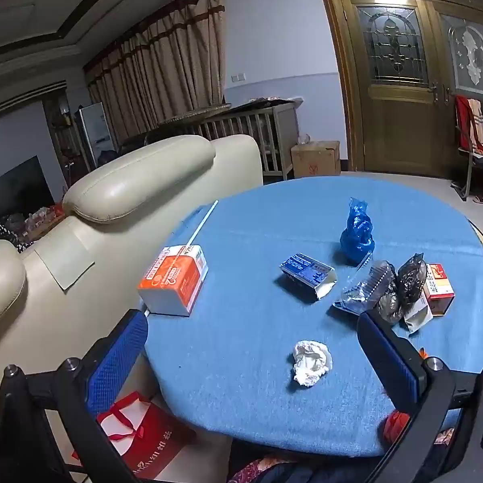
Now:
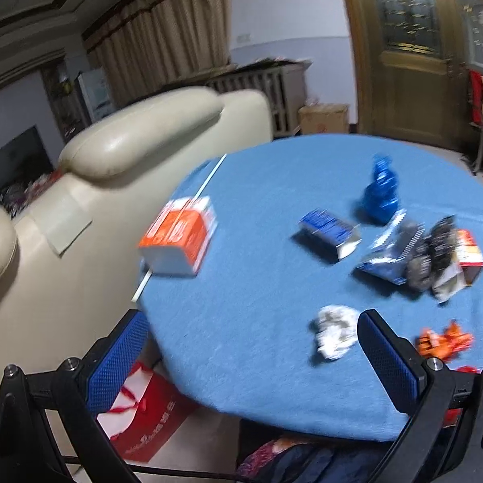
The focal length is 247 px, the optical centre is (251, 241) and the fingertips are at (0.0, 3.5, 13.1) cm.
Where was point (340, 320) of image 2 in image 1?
[313, 352]
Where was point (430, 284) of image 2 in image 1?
[401, 317]
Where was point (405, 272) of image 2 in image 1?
[375, 308]
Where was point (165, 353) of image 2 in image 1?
[162, 383]
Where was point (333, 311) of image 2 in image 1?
[307, 345]
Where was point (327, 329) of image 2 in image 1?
[301, 360]
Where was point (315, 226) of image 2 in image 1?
[295, 270]
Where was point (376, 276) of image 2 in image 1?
[350, 312]
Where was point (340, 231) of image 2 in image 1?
[318, 273]
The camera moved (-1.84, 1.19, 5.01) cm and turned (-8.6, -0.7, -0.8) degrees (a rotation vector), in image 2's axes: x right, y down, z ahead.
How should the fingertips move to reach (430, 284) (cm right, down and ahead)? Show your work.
Match in image 1: (401, 317)
Lens distortion: too large to triangulate
Depth: about 25.8 cm
Right of the camera: about 23.7 cm
Down from the camera: about 5.8 cm
From the fingertips = (right, down, depth) - fingertips = (23.7, 5.8, 25.8) - (0.0, 3.5, 13.1) = (23.7, 2.3, 12.7) cm
Between the fingers? no
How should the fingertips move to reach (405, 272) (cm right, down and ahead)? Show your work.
Match in image 1: (375, 308)
Lens distortion: too large to triangulate
Depth: about 28.0 cm
Right of the camera: about 20.5 cm
Down from the camera: about 4.1 cm
From the fingertips = (right, down, depth) - fingertips = (20.5, 4.1, 28.0) - (0.0, 3.5, 13.1) = (20.5, 0.6, 14.9) cm
Between the fingers? no
